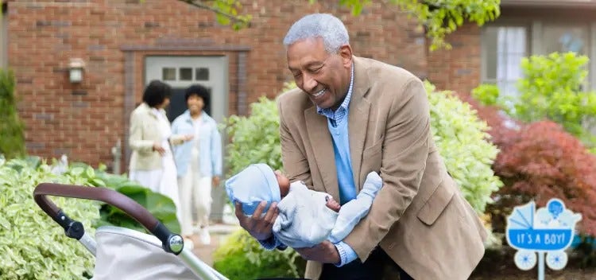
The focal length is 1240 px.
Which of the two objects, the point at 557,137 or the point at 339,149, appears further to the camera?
the point at 557,137

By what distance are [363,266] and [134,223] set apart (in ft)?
12.4

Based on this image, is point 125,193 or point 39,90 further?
point 39,90

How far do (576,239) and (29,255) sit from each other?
605cm

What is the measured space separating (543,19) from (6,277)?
12.1m

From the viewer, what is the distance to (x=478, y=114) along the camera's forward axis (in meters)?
10.6

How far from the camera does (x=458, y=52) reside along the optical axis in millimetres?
16359

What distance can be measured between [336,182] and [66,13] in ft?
40.0

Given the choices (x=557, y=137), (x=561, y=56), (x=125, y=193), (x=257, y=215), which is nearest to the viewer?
(x=257, y=215)

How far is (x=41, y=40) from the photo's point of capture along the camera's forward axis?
1566 cm

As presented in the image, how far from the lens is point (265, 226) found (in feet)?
11.7

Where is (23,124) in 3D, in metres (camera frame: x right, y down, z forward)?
(-3.06, -0.17, 13.78)

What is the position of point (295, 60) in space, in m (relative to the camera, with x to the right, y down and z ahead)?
(-0.01, -0.24, 3.72)

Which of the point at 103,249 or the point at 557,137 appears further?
the point at 557,137

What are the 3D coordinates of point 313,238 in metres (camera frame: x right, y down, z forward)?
(0.04, 0.28, 3.59)

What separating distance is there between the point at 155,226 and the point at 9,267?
8.90ft

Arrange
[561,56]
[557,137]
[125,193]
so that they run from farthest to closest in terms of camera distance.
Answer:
[561,56] → [557,137] → [125,193]

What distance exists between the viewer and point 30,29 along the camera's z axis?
15.7 m

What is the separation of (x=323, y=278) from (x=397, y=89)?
74 cm

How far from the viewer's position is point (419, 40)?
15.7m

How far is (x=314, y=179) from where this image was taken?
406 centimetres

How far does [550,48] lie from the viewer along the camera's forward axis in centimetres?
1681

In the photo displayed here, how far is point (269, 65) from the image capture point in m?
15.6
